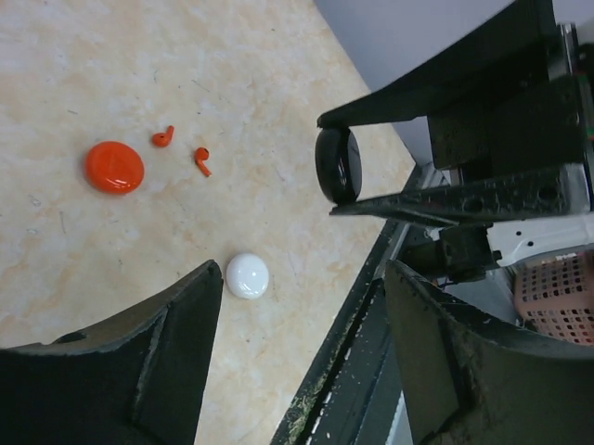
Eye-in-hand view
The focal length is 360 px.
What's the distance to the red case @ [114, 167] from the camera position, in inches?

12.5 in.

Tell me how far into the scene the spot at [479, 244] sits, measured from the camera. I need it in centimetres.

51.0 cm.

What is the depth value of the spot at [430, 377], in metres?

0.095 m.

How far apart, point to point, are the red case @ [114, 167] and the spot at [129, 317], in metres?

0.268 m.

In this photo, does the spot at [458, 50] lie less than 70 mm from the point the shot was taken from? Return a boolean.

False

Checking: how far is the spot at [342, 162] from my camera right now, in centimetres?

20.1 cm.

